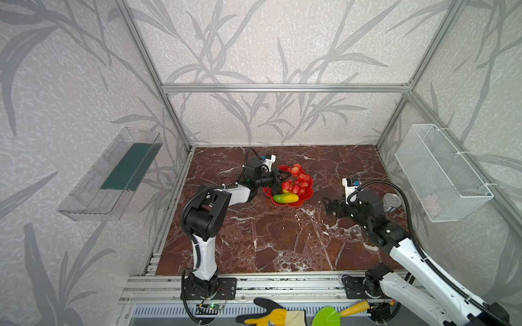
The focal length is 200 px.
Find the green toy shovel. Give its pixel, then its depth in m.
(326, 316), 0.700 m
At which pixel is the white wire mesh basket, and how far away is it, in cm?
(444, 193), 77.7 cm
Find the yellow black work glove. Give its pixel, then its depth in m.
(275, 314), 0.683 m
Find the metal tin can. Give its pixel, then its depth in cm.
(390, 200), 94.0 cm
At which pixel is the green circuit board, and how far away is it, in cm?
(212, 306), 71.7 cm
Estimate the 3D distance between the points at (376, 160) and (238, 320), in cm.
103.2
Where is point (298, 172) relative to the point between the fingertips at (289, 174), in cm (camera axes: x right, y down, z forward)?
4.3, -0.9, -0.1
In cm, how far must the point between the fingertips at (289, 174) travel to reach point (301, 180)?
6.3
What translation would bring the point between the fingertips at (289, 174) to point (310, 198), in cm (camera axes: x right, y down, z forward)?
10.4, 11.8, 3.5
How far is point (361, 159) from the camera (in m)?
1.173
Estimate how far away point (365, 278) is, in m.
0.678
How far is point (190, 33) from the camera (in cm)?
79.9
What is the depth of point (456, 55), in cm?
75.6
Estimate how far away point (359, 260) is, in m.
0.827
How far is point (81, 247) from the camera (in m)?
0.595
